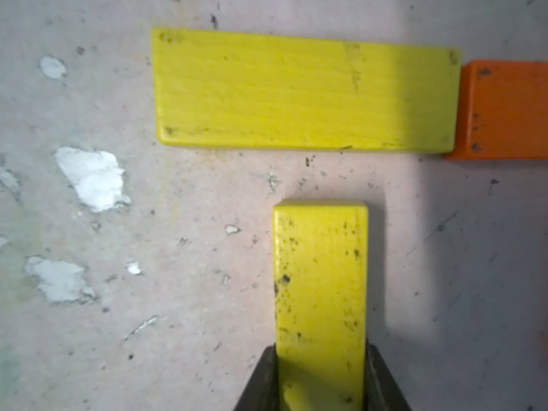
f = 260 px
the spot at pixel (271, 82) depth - 7.8 centimeters
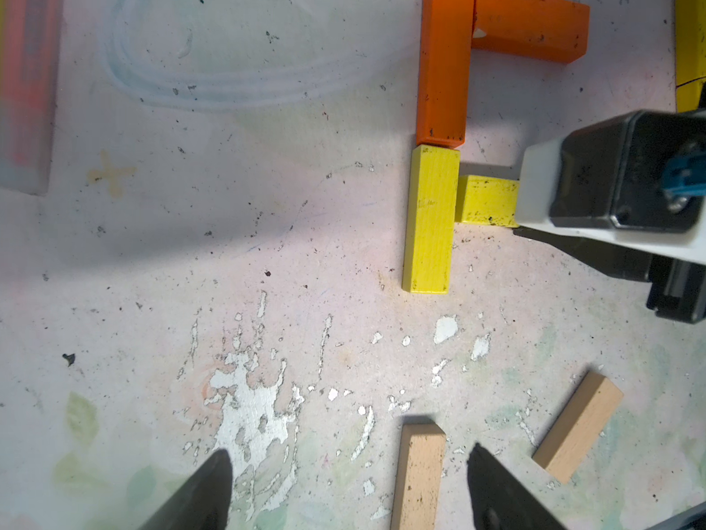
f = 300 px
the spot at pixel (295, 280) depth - 19.6 centimeters
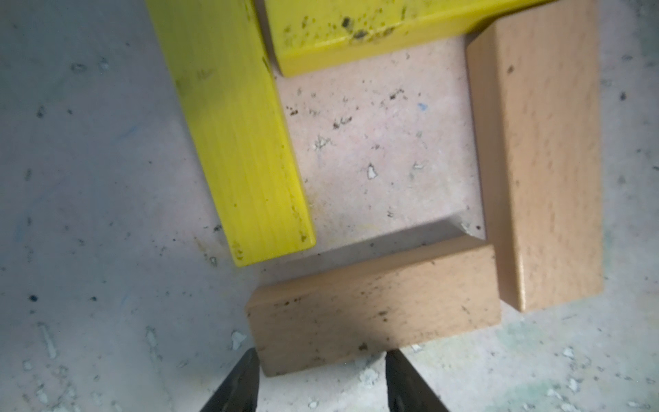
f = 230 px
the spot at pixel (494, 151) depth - 7.7 centimeters
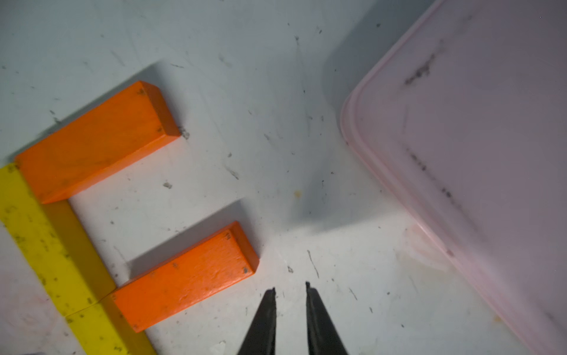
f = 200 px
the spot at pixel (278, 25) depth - 10.3 centimeters
